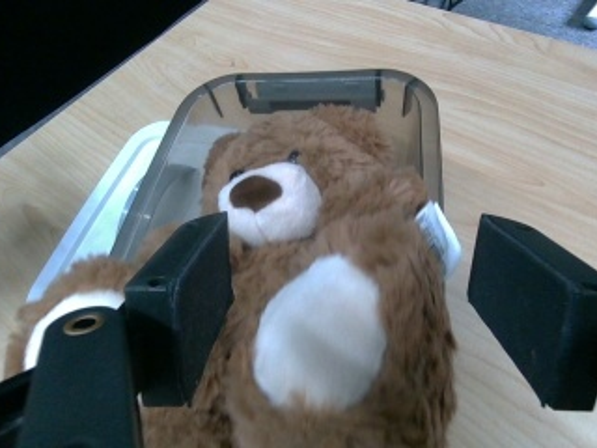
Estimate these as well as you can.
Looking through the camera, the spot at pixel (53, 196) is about 43 cm away.
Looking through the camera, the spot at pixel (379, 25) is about 49 cm away.
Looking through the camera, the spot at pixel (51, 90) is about 126 cm away.
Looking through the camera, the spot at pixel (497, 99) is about 39 cm away.
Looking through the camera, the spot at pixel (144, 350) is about 7 cm away.
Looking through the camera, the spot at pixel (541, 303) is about 8 cm away.
